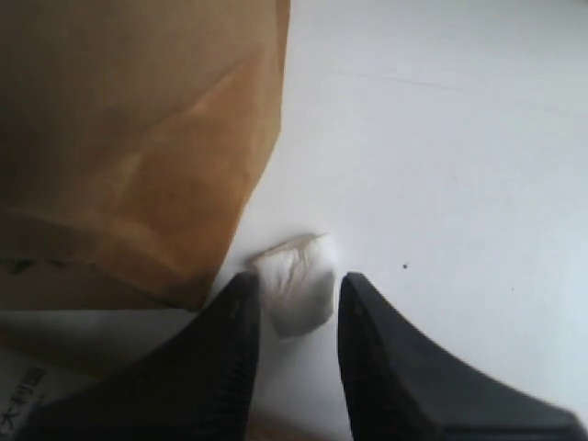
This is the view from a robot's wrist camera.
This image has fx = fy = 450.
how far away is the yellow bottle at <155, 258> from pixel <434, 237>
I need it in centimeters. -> not in frame
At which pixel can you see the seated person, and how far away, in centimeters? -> not in frame
